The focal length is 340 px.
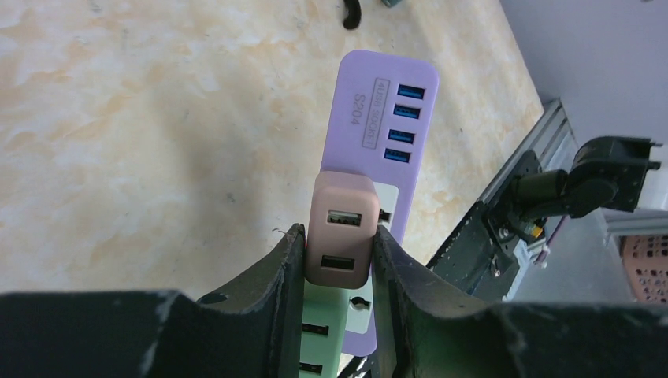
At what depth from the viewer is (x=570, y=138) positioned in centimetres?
66.8

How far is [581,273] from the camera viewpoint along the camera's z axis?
1.942ft

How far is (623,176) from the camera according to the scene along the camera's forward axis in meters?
0.364

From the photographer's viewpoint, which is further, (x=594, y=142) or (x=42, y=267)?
(x=594, y=142)

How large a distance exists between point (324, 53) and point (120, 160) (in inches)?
7.73

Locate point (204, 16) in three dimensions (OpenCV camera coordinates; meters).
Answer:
(-0.100, -0.127, 0.249)

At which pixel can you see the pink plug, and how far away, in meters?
(340, 232), 0.128 meters

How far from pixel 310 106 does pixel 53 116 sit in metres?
0.176

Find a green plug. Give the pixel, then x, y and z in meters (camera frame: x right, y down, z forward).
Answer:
[319,335], at (-0.009, 0.062, 0.145)

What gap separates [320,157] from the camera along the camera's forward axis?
0.964ft

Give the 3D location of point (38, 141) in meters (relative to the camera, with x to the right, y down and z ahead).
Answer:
(-0.162, -0.026, 0.181)

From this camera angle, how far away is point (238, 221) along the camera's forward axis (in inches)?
9.48

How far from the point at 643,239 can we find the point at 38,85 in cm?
98.5

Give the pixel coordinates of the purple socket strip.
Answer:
(380, 87)

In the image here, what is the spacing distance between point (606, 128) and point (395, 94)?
2.258 feet

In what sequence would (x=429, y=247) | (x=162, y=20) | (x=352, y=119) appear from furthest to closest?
(x=429, y=247)
(x=162, y=20)
(x=352, y=119)

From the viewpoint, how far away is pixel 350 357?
0.279 m

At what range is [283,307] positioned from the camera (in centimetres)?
6.7

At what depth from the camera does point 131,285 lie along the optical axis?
0.642 feet

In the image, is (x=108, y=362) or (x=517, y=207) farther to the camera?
(x=517, y=207)
